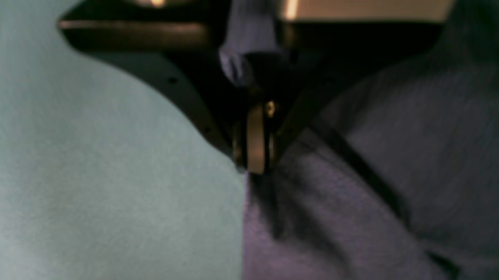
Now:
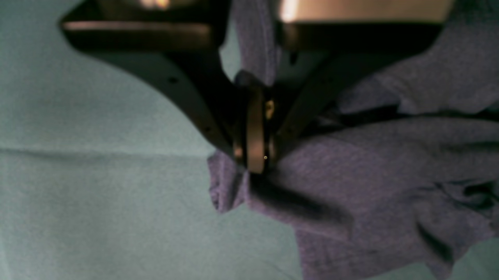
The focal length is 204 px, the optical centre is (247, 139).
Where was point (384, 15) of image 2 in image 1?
on the gripper
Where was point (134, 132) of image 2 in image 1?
out of view
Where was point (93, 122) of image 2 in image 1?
out of view
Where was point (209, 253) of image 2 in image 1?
[116, 89]
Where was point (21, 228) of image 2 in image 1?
out of view
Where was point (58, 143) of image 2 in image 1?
out of view
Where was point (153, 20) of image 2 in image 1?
on the gripper
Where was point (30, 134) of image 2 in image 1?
out of view
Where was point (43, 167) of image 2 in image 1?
out of view
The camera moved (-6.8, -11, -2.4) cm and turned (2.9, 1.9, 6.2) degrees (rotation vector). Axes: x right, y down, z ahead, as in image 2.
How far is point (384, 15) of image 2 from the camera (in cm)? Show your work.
Match in image 1: it moves with the camera, so can't triangulate
Depth ≈ 3.5 cm
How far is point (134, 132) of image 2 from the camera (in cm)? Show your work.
Match in image 1: out of view, so can't triangulate
Depth ≈ 15.5 cm
